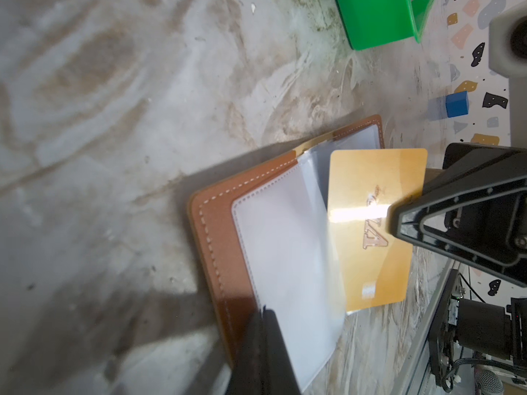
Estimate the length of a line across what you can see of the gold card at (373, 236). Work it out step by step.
Physical size: about 8.6 cm
Edges: (370, 306), (379, 149)
Apparent size = sqrt((379 - 370)^2 + (306 - 149)^2) = 157 px
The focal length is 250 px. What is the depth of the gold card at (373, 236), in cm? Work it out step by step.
Distance = focal length * physical size / apparent size = 250 * 8.6 / 157 = 13.7 cm
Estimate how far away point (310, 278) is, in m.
0.119
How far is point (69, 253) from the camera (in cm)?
6.1
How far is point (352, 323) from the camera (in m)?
0.167
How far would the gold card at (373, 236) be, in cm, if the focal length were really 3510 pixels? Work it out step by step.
Distance = focal length * physical size / apparent size = 3510 * 8.6 / 157 = 192.3 cm
